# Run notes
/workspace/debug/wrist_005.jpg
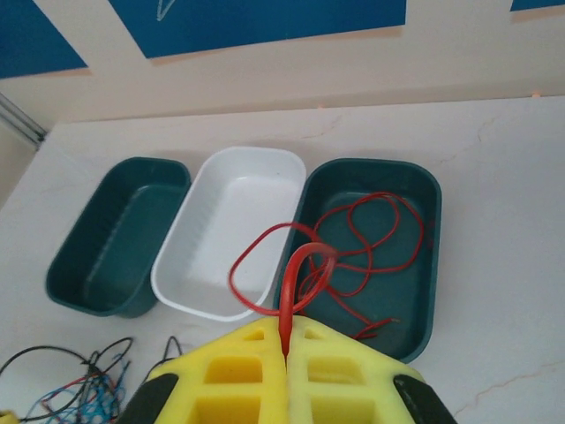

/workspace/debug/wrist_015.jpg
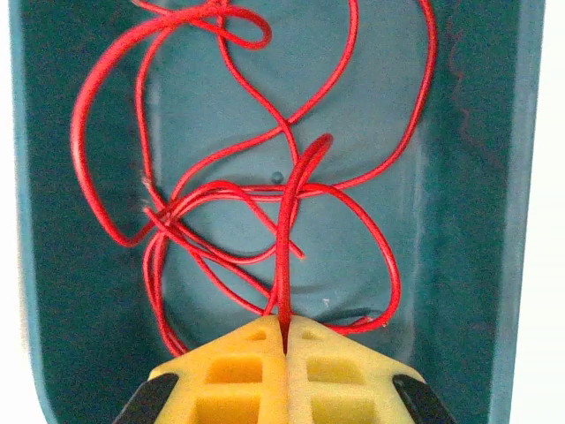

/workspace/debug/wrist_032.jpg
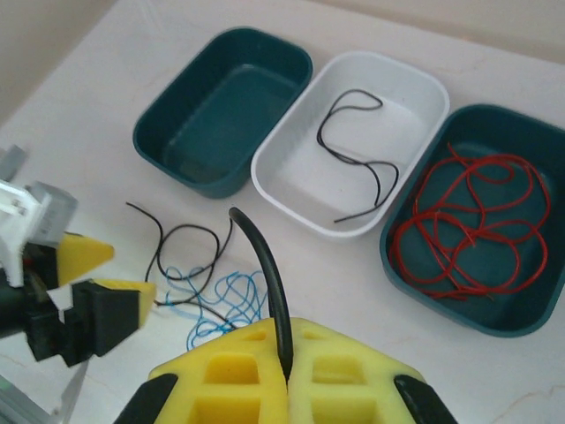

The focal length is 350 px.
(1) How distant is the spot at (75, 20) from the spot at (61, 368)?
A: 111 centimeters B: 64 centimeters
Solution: B
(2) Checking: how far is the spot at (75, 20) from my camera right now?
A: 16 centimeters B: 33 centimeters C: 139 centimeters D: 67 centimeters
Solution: D
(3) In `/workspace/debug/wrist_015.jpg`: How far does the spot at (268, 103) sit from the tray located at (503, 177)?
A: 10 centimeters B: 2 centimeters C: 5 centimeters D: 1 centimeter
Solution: A
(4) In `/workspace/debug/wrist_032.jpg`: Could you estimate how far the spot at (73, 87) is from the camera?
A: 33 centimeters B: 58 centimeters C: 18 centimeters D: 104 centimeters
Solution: B
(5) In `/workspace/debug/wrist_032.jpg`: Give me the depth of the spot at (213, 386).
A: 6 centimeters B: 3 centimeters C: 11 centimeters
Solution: A
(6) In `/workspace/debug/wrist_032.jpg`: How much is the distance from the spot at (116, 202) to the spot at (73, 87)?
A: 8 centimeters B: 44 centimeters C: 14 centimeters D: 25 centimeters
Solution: D
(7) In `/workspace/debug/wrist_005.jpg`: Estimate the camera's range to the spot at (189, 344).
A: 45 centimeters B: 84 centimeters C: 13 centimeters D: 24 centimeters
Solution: A
